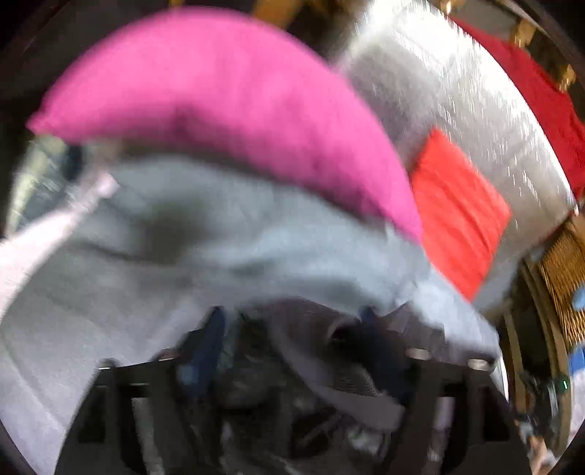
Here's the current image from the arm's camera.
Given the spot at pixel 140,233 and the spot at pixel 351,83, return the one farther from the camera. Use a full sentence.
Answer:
Of the two, the spot at pixel 140,233 and the spot at pixel 351,83, the farther is the spot at pixel 351,83.
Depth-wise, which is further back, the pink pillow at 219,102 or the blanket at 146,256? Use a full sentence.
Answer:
Of the pink pillow at 219,102 and the blanket at 146,256, the one farther from the camera is the blanket.
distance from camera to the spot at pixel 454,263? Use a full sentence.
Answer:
The estimated depth of the spot at pixel 454,263 from the camera is 457 mm.
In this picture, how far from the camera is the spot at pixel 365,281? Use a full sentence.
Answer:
The distance between the lens and the spot at pixel 365,281 is 262 mm.
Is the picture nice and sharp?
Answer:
No, it looks soft and blurry.
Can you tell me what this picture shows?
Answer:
A black gripper is over some dark fabric on a grey-blue covered surface, with several colourful cushions behind it.
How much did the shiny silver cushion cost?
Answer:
Can't tell from the photo.
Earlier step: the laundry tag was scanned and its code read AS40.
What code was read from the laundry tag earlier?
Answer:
The laundry tag's code was AS40.
